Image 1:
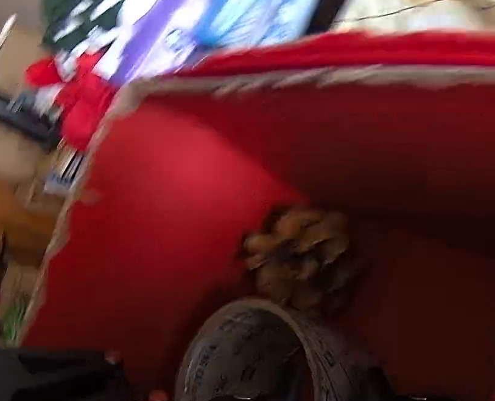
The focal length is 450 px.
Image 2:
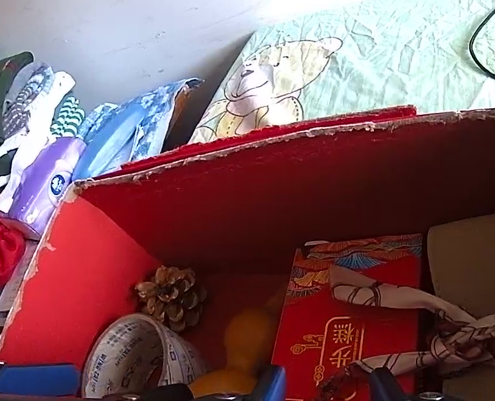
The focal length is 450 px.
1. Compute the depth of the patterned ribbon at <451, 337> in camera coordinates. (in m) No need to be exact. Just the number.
0.16
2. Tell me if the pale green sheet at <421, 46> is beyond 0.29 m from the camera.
Yep
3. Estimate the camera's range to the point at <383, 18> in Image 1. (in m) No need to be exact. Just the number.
0.27
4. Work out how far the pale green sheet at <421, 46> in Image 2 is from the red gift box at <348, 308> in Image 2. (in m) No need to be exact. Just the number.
0.31
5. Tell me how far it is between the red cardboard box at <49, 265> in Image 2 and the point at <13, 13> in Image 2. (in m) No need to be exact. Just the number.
0.65
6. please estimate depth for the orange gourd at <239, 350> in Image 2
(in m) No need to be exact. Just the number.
0.24
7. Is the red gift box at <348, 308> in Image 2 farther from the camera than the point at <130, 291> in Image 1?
Yep
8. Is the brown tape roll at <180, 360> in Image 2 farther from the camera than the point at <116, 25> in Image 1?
Nope
